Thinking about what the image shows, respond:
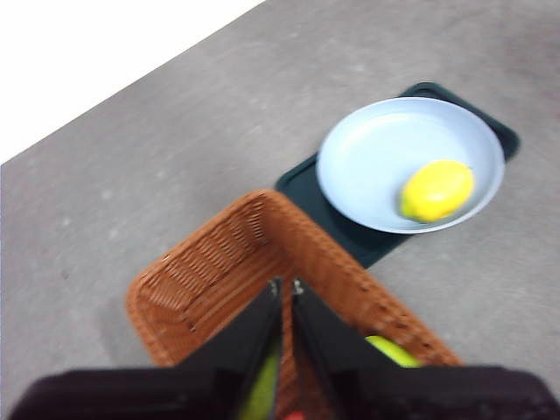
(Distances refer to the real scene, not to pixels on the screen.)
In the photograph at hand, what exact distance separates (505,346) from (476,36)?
1.460ft

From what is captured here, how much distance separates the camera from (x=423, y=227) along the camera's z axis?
1.405ft

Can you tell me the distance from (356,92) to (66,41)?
431 mm

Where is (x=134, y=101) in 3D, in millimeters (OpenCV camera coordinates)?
(-256, -183, 673)

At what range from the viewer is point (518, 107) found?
0.505 metres

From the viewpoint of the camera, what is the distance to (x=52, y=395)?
52mm

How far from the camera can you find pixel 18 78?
57.4 centimetres

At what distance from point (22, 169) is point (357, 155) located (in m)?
0.531

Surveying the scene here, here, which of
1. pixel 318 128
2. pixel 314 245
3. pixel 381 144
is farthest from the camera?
pixel 318 128

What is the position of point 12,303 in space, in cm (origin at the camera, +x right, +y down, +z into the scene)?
(-34.6, 11.7, 50.4)

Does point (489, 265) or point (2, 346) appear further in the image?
point (2, 346)

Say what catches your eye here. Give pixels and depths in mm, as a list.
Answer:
- basket (201, 263): 437 mm
- lemon (437, 191): 407 mm

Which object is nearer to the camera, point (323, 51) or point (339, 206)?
point (339, 206)

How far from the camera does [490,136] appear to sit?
17.99 inches

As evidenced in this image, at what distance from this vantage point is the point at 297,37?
26.39 inches

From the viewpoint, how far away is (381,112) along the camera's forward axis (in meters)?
0.525

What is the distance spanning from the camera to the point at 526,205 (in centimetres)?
43.3

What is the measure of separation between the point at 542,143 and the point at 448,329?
25.7 cm
